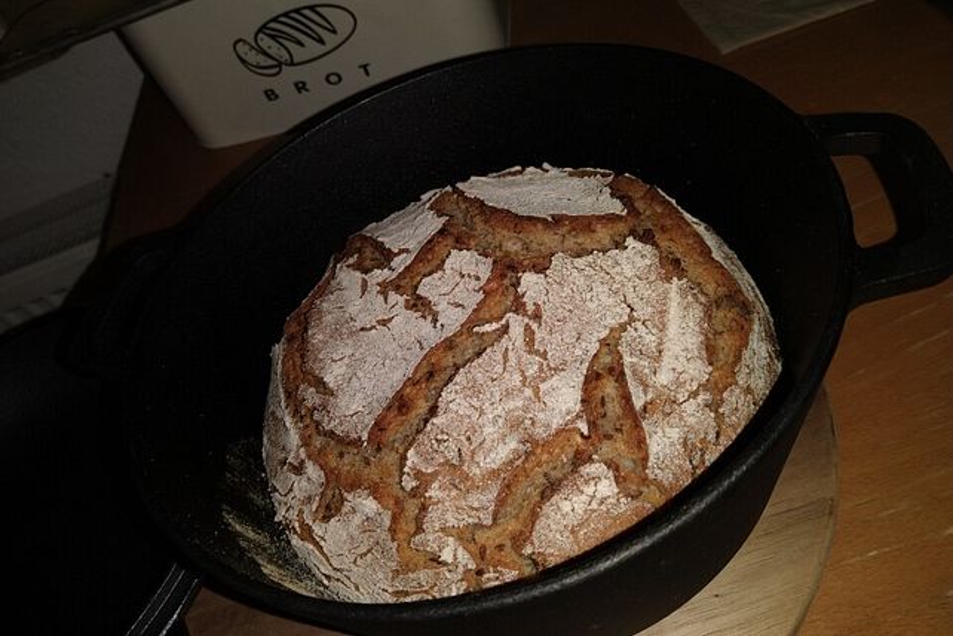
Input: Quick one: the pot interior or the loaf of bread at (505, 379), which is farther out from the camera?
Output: pot interior
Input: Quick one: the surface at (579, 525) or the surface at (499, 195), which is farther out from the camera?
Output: surface at (499, 195)
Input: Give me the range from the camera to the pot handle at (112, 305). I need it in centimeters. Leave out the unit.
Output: 47.5
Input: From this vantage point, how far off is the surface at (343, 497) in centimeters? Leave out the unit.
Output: 43.1
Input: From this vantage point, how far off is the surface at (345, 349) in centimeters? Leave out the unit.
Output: 45.1
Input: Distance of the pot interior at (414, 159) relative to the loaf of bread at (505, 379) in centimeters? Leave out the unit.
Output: 13.0
